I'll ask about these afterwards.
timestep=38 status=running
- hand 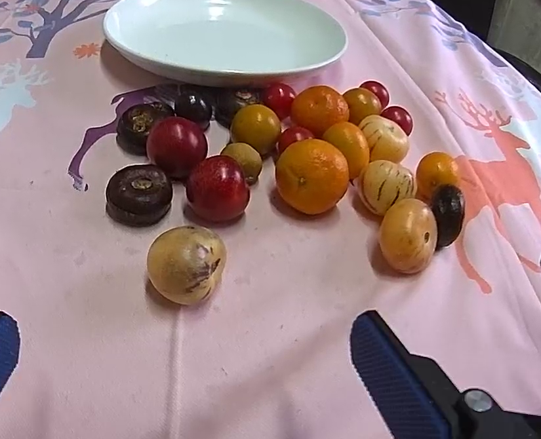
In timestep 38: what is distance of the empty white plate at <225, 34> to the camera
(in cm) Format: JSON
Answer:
{"answer_cm": 41.9}
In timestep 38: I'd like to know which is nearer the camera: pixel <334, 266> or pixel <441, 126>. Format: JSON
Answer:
{"answer": "pixel <334, 266>"}
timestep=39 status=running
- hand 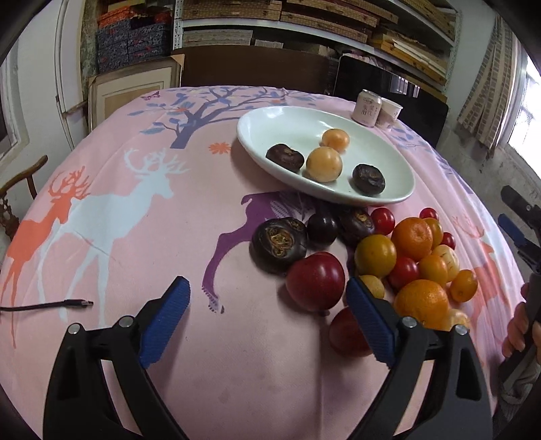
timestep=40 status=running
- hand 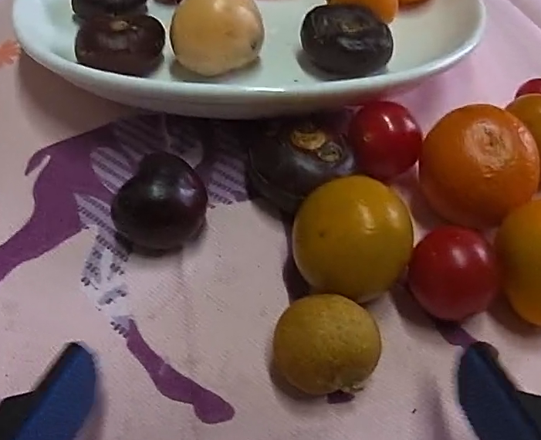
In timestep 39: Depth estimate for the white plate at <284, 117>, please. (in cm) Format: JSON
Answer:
{"answer_cm": 32.2}
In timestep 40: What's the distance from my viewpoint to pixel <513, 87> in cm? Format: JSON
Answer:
{"answer_cm": 22.8}
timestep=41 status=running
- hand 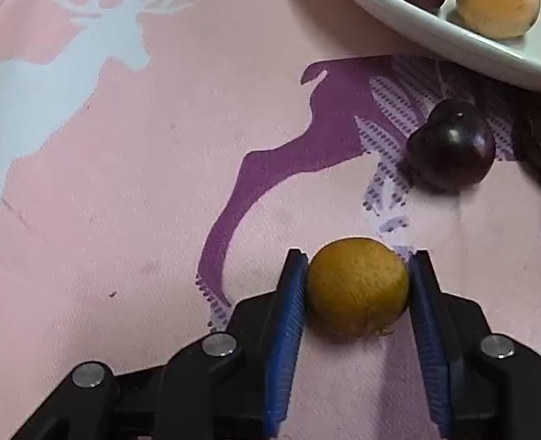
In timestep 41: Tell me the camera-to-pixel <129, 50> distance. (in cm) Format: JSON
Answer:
{"answer_cm": 18.5}
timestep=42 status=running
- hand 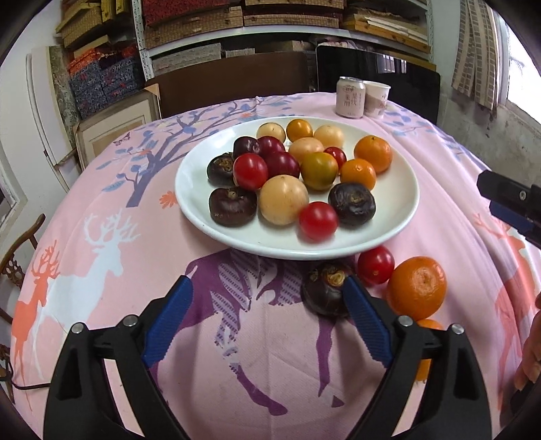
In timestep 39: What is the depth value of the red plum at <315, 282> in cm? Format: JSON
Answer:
{"answer_cm": 11.8}
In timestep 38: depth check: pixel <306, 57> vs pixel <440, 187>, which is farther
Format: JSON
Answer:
{"answer": "pixel <306, 57>"}
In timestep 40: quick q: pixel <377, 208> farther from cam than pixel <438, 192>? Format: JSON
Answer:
{"answer": false}
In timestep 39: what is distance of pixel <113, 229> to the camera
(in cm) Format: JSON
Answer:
{"answer_cm": 15.2}
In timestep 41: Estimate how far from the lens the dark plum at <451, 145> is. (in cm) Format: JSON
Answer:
{"answer_cm": 12.9}
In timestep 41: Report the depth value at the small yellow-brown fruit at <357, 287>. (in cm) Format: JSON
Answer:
{"answer_cm": 10.6}
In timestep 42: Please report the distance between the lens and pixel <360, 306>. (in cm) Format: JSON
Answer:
{"answer_cm": 8.8}
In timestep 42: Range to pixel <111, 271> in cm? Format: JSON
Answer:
{"answer_cm": 15.9}
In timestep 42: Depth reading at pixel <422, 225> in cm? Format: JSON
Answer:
{"answer_cm": 17.1}
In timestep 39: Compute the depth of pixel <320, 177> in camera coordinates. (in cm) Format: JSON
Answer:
{"answer_cm": 21.1}
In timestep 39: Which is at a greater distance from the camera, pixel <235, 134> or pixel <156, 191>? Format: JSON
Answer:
{"answer": "pixel <235, 134>"}
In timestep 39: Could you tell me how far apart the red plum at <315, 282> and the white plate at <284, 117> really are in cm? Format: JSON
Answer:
{"answer_cm": 29.6}
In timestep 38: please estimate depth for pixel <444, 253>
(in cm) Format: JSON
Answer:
{"answer_cm": 25.6}
